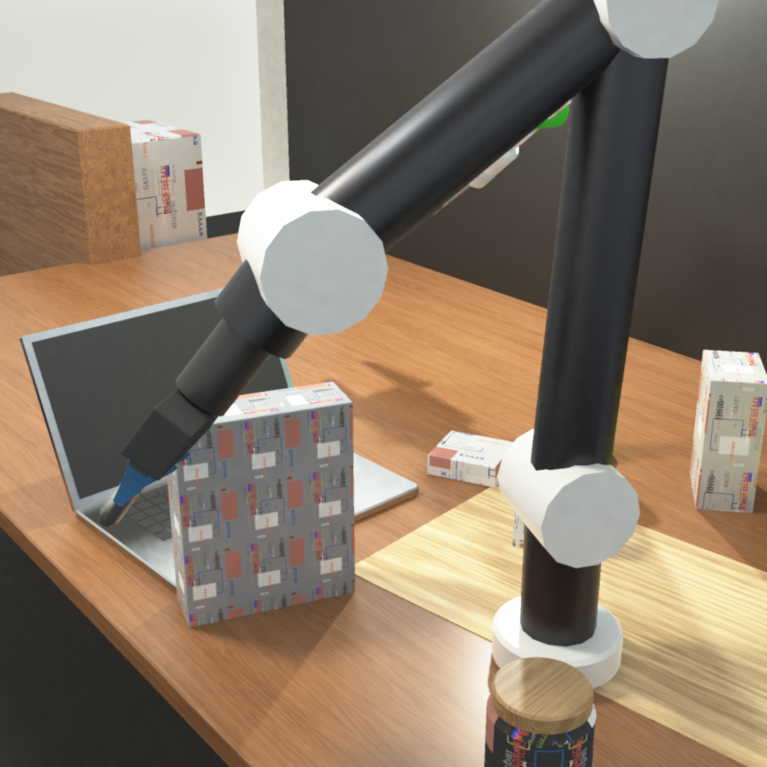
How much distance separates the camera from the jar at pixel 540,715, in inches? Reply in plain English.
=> Around 29.9 inches.
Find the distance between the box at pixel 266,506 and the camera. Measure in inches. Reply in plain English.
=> Approximately 42.1 inches.
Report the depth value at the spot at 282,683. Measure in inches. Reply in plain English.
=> 39.6 inches, roughly.
